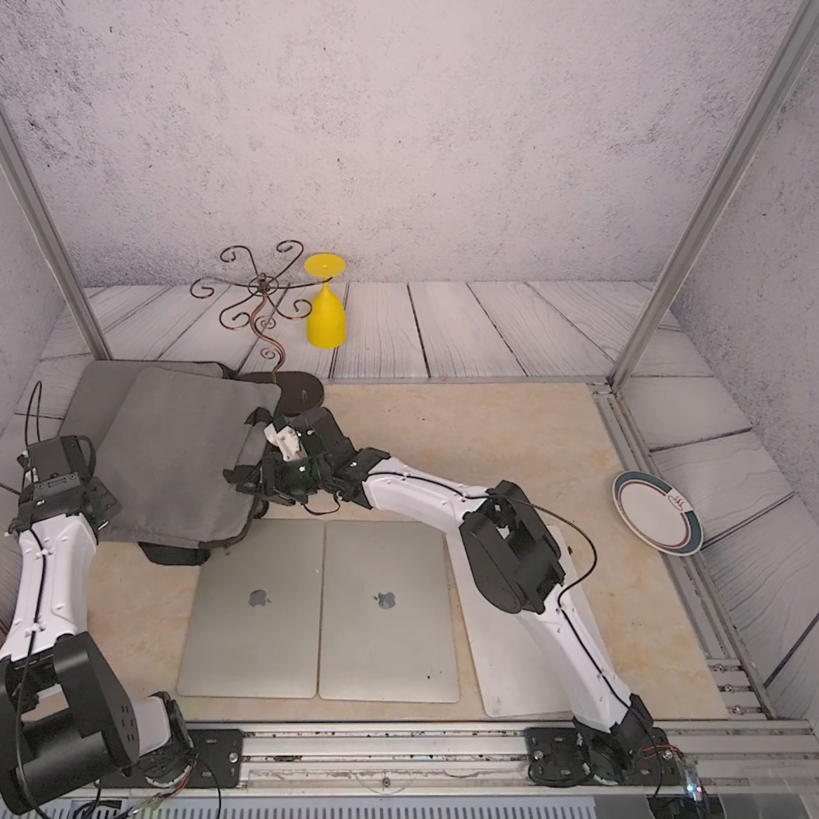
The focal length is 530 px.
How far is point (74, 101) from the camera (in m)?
0.826
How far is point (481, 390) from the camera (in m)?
1.225
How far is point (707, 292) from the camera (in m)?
0.976
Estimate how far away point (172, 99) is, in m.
0.828
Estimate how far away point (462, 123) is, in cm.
85.8
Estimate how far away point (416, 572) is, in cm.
92.8
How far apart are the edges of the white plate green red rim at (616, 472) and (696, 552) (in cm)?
19.0
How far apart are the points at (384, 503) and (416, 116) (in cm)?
61.6
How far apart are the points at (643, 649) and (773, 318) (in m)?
0.559
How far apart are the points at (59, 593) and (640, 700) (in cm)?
67.8
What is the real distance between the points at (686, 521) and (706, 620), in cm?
18.7
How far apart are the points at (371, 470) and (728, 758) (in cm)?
66.0
